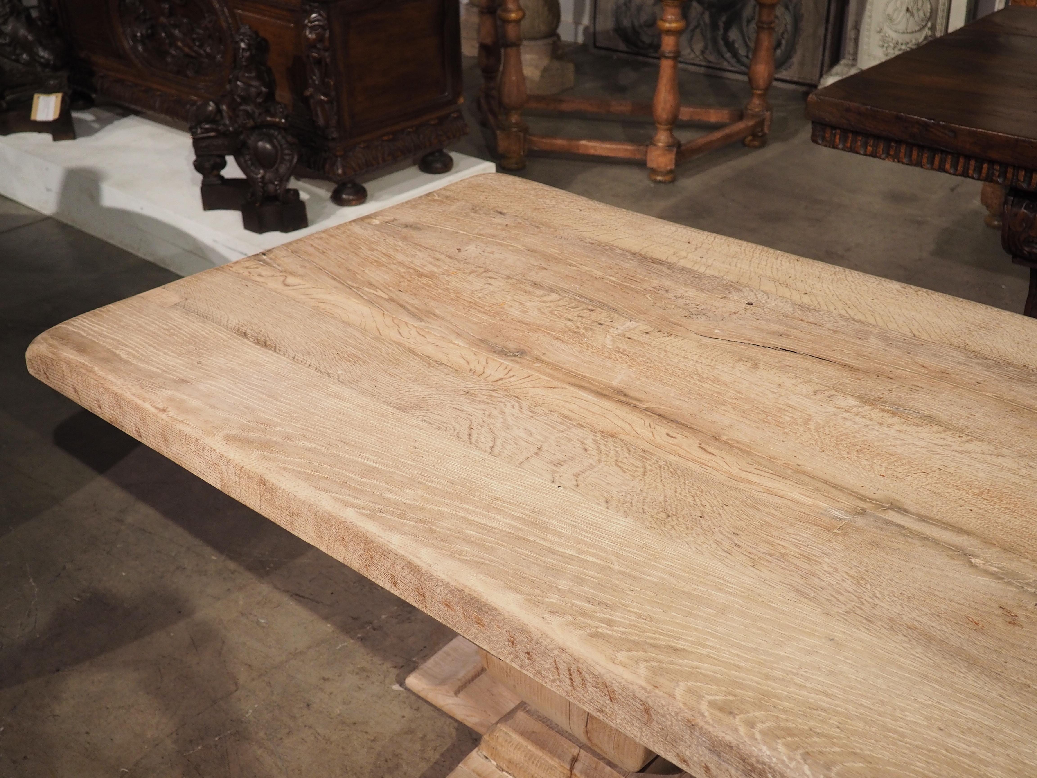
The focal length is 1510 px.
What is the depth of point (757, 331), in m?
2.10
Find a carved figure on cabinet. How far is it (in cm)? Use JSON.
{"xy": [249, 143], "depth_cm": 341.6}
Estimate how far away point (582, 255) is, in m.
2.29
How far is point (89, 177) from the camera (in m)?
3.86
